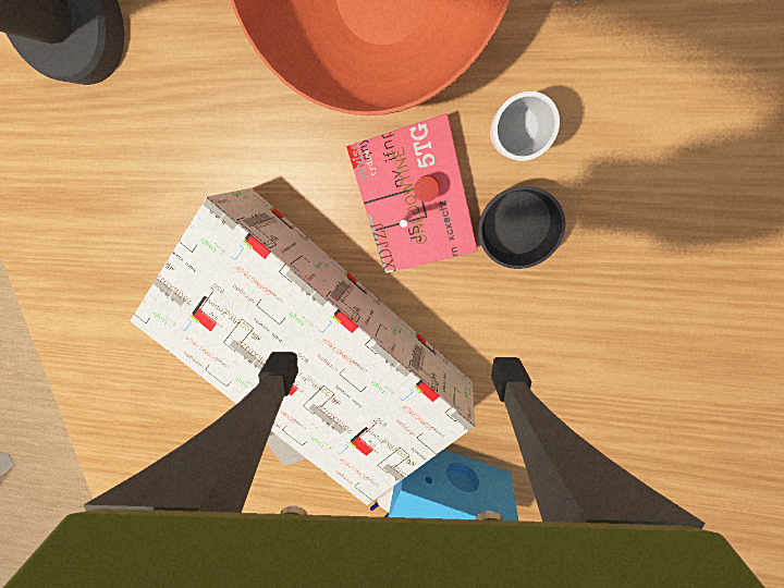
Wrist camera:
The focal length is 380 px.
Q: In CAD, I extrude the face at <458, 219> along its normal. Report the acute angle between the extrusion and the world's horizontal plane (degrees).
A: about 90 deg
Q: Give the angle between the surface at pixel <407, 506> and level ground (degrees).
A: about 0 deg
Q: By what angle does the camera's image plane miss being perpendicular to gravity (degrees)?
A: about 23 deg
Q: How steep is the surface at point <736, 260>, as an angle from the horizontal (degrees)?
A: about 0 deg
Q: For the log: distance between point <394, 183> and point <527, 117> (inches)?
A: about 4 inches
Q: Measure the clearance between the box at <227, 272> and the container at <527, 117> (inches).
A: about 6 inches
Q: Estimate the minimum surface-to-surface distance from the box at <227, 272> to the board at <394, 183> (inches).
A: about 1 inch
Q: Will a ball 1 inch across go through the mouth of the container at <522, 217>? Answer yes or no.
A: yes
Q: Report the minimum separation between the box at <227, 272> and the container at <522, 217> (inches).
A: about 4 inches
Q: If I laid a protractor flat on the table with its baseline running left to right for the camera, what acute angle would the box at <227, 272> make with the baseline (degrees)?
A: about 41 deg
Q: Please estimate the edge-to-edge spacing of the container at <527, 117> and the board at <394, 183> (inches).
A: about 1 inch
